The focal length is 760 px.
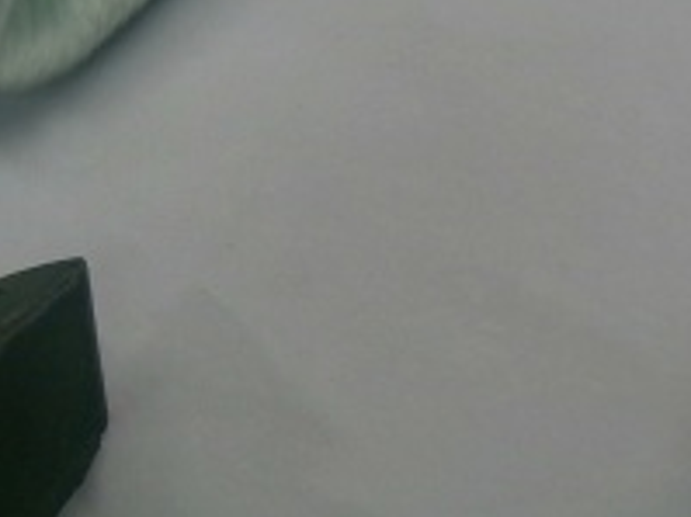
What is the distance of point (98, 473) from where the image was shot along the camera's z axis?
9.6cm

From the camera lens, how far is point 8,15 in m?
0.132

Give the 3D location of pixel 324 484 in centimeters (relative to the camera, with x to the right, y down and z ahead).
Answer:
(-0.2, 2.9, 9.8)

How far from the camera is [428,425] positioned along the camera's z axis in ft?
0.327

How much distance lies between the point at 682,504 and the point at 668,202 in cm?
4.4

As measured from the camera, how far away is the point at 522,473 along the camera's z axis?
0.096 m

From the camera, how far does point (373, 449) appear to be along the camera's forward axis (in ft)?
0.324

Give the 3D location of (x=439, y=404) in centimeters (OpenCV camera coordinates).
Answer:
(1.3, 2.0, 10.1)

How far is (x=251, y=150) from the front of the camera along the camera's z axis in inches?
4.78

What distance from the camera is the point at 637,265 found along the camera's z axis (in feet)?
0.352

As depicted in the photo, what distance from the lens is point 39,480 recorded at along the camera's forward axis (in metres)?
0.076

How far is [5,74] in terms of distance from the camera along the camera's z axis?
128 millimetres

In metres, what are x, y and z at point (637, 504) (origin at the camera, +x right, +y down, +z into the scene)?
(0.037, 0.031, 0.093)
